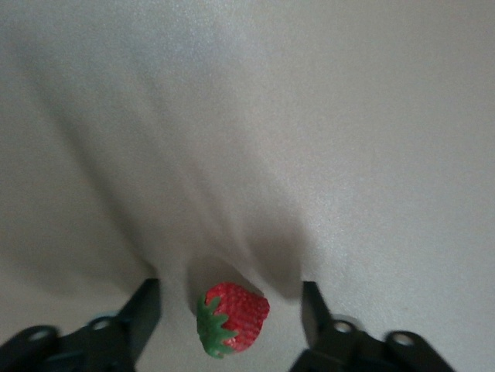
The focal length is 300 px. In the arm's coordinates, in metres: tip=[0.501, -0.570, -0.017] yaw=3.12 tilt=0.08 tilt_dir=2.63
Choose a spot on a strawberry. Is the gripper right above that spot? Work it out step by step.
Strawberry: at (233, 313)
Spot straight below the gripper: (231, 302)
Error right in the image ≈ 0.001 m
Error up in the image ≈ 0.009 m (measured in the arm's xy plane; from this camera angle, the point appears below the landing spot)
Image right, in the arm's axes = (cos(yaw), sin(yaw)) = (cos(3.12), sin(3.12)) = (-1.000, 0.022)
Image up, in the arm's axes = (-sin(yaw), cos(yaw)) = (-0.022, -1.000)
Move = error right × image right + error up × image up = 0.001 × (-1.000, 0.022) + 0.009 × (-0.022, -1.000) = (-0.001, -0.009) m
Target = tip + move = (0.501, -0.570) + (-0.001, -0.009) = (0.500, -0.579) m
Length of the move = √((-0.001)² + (-0.009)²) = 0.009 m
Lined up (within 0.02 m)? 0.009 < 0.02, so yes
